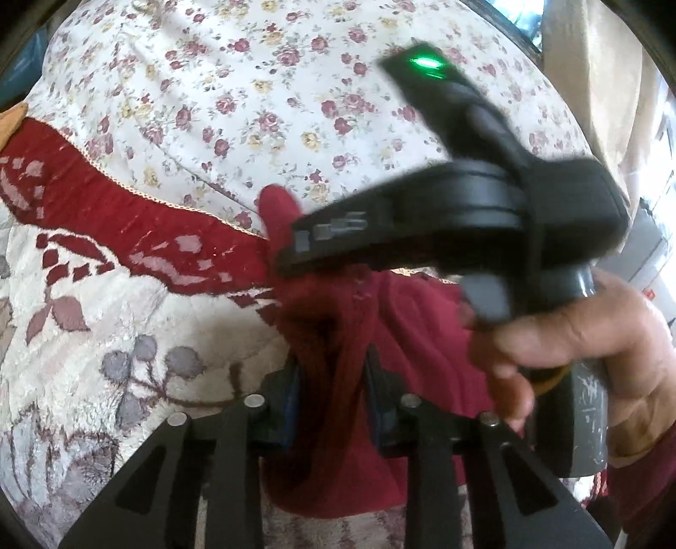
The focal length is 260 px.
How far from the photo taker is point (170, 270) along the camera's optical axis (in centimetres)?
19.0

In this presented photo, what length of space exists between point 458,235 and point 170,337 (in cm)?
18.0

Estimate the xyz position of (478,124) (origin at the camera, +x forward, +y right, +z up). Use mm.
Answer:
(65, 48, 53)

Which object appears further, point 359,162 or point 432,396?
point 359,162

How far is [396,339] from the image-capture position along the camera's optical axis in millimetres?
214

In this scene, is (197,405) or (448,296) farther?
(448,296)

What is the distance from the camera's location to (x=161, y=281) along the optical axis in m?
0.17

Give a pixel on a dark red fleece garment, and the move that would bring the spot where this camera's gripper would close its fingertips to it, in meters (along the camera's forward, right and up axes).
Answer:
[422,338], offset (0.092, 0.080, -0.016)

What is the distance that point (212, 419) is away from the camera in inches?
2.75

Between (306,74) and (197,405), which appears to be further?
(306,74)

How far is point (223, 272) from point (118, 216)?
6.28 inches

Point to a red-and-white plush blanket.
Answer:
[105, 317]

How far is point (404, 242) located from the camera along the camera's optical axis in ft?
0.24

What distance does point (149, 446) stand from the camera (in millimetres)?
50

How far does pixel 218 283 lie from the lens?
0.703 ft

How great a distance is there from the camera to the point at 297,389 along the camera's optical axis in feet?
0.31

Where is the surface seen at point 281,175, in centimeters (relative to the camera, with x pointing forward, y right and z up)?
(28.5, -6.3, 12.7)

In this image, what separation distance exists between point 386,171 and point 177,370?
315 millimetres

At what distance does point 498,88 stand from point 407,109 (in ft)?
0.72
